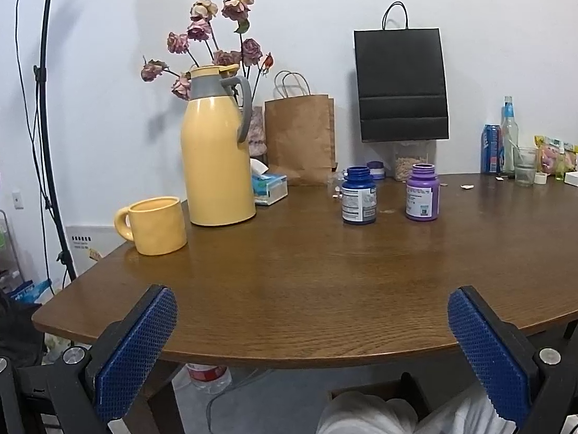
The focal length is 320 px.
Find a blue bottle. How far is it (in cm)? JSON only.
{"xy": [359, 196], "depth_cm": 55.7}
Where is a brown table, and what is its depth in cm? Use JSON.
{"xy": [340, 280], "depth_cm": 38.2}
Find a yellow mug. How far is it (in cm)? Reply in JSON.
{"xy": [154, 226], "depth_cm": 46.2}
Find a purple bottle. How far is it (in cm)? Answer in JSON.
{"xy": [422, 193], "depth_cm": 55.3}
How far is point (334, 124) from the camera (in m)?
0.98
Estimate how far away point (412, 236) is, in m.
0.50
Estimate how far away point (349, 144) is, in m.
1.00
